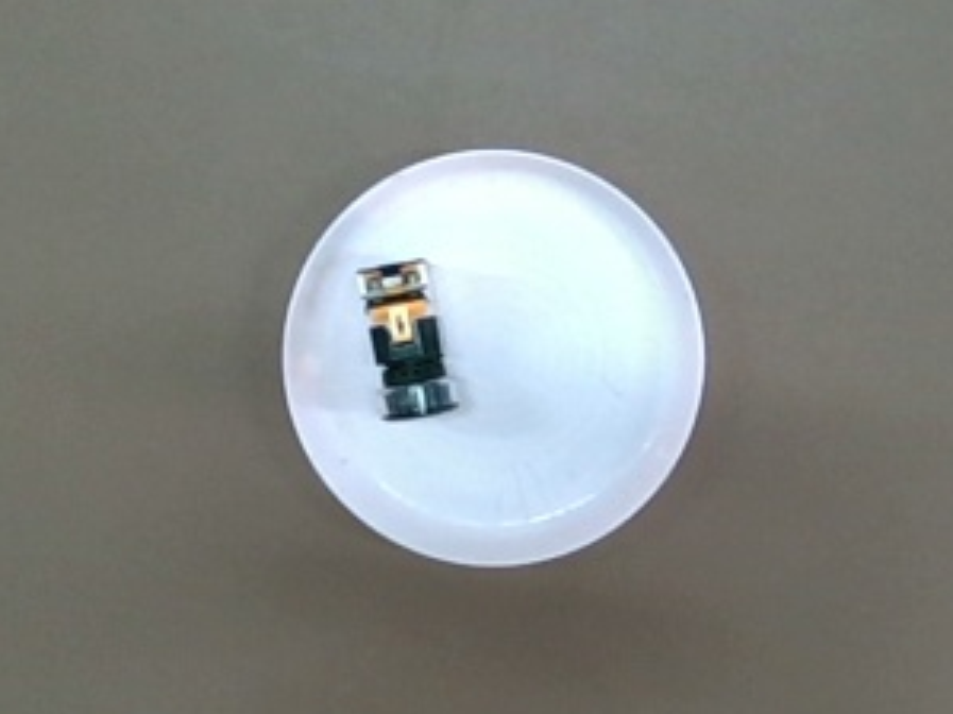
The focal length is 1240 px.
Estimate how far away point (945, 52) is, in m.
0.523
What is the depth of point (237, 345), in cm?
56.2
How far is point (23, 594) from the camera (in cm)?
59.2
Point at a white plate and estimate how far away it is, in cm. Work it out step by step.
Position in the image: (565, 307)
Opposite edges: (285, 358), (702, 358)
Size in the image = 702 - 285 = 417 px
Physical size: about 18.5 cm
Depth = focal length * physical size / size in the image = 1240 * 18.5 / 417 = 55.0 cm
